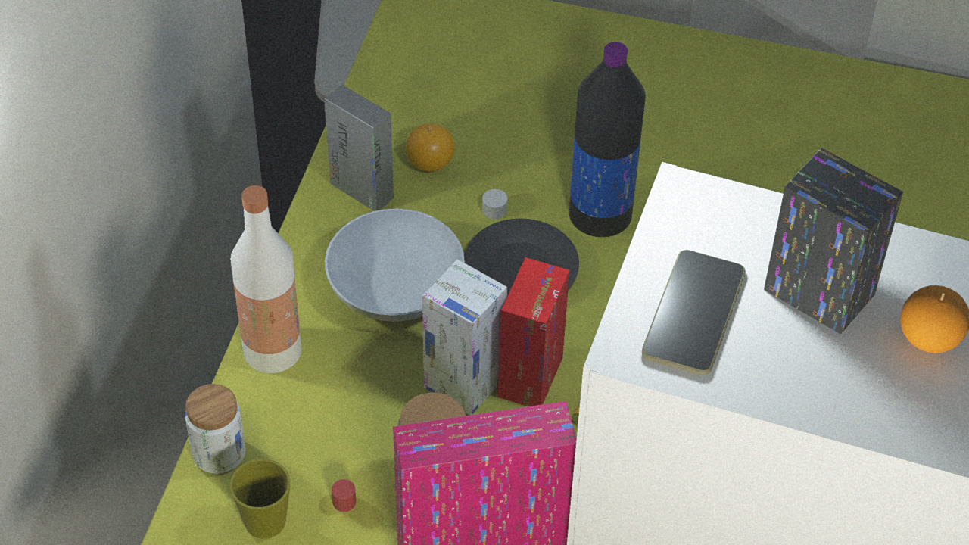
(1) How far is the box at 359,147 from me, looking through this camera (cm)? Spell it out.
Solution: two hundred fifty-three centimetres
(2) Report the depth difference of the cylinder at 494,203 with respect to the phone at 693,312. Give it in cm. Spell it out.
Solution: sixty-seven centimetres
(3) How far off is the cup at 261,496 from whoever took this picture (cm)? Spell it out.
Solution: two hundred twenty-nine centimetres
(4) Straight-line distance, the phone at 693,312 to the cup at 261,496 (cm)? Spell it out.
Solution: sixty-five centimetres
